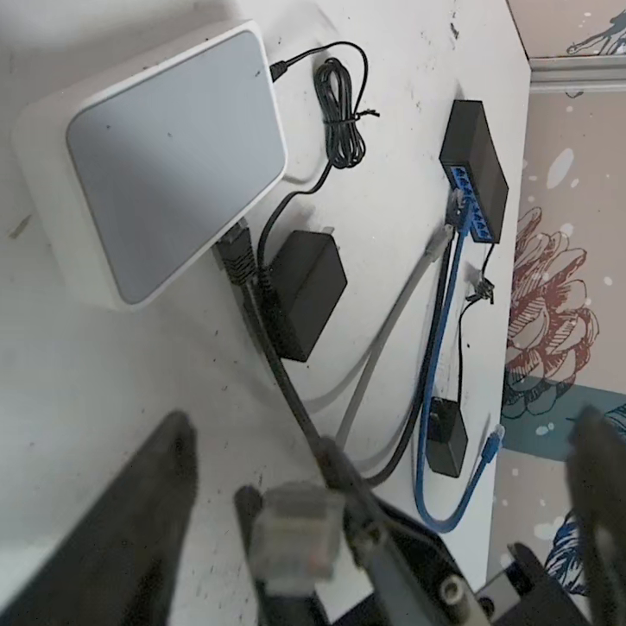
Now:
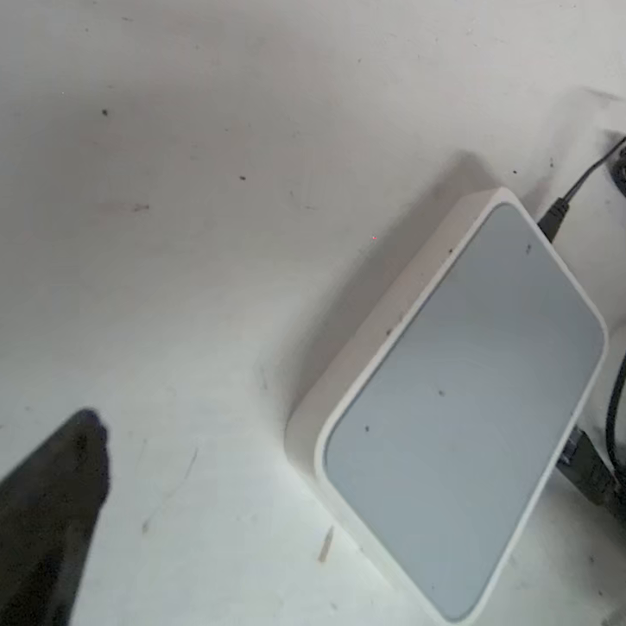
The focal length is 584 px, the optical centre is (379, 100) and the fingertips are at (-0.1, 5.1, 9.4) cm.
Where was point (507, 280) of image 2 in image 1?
[236, 87]
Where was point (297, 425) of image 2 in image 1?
[44, 105]
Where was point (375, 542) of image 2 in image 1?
[87, 214]
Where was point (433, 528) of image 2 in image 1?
[133, 226]
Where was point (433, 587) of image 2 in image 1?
[120, 268]
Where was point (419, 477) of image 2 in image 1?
[135, 183]
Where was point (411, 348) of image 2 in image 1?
[157, 90]
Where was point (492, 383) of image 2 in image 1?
[205, 148]
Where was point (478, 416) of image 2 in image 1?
[189, 165]
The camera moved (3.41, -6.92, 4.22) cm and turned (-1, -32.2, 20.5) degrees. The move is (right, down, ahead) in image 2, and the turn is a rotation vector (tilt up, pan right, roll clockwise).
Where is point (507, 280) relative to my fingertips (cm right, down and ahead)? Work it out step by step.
In image 1: (236, 87)
Lens distortion: small
Without the rotation = (236, 87) rotated by (1, 32.2, -20.5) degrees = (569, 68)
Shift in y = 68 − 280 = -212 px
Pixels from centre = 68 − 100 = -32 px
Depth = (focal length × move down − pixels from centre × move ahead) / shift = (584 × (-6.92) − (-32) × 4.22) / (-212) = (-4041.28 − (-135.04)) / (-212) = -3906.24 / (-212) = 18.4 cm
Right of the camera ≈ 4.0 cm
Down from the camera ≈ 5.3 cm
From the fingertips = (right, down, depth) − fingertips = (4.0, 5.3, 18.4) − (-0.1, 5.1, 9.4) = (4.1, 0.2, 9.0) cm
Is that point where the fingertips would close? no
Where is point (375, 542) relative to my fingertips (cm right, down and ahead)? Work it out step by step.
In image 1: (87, 214)
Lens distortion: small
Without the rotation = (87, 214) rotated by (1, 32.2, -20.5) degrees = (481, 225)
Shift in y = 225 − 542 = -317 px
Pixels from centre = 225 − 100 = 125 px
Depth = (focal length × move down − pixels from centre × move ahead) / shift = (584 × (-6.92) − 125 × 4.22) / (-317) = (-4041.28 − 527.5) / (-317) = -4568.78 / (-317) = 14.4 cm
Right of the camera ≈ -0.1 cm
Down from the camera ≈ 10.2 cm
From the fingertips = (right, down, depth) − fingertips = (-0.1, 10.2, 14.4) − (-0.1, 5.1, 9.4) = (0.0, 5.1, 5.0) cm
Is that point where the fingertips would close? no
